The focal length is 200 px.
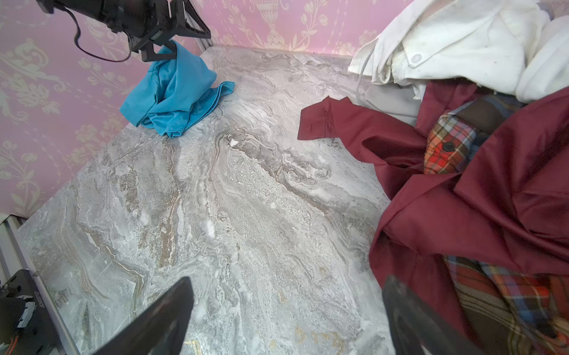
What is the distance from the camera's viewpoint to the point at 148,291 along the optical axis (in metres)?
0.310

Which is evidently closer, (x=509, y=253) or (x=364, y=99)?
(x=509, y=253)

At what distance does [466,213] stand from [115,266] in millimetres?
515

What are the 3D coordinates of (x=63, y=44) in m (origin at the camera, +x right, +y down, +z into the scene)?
(-0.539, -0.291, 0.483)

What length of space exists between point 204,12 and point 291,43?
336 mm

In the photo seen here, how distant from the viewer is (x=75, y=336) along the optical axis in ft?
0.992

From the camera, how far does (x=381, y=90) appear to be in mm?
322

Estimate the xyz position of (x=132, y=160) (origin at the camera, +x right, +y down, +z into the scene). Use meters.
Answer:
(-0.377, -0.029, 0.489)

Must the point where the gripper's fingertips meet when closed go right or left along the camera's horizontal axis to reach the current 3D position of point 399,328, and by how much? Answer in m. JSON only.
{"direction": "right", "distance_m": 0.048}

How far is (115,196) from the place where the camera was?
437 mm

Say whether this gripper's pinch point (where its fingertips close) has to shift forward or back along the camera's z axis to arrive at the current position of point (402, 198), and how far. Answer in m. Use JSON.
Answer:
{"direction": "forward", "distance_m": 0.133}

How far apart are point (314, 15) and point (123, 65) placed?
0.564m

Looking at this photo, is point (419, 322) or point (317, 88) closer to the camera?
point (419, 322)

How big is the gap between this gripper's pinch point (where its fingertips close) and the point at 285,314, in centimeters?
19.8

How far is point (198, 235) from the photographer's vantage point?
1.115 feet

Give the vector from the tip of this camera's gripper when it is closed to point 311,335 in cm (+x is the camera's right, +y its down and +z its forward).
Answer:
(3.1, 13.0, 14.2)

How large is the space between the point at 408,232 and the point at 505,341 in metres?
0.112

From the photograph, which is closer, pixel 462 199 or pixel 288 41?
pixel 462 199

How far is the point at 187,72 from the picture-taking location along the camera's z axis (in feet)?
1.483

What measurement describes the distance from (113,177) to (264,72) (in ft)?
1.470

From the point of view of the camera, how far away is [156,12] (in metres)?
0.303

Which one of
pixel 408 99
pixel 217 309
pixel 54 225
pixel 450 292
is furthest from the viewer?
pixel 54 225

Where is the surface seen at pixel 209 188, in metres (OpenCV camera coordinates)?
(-0.148, 0.028, 0.386)

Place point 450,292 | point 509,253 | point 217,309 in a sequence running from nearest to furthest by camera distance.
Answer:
point 509,253 < point 450,292 < point 217,309

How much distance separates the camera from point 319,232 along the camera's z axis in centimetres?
29.5

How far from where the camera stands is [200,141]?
1.524 feet

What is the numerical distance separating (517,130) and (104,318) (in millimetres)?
568
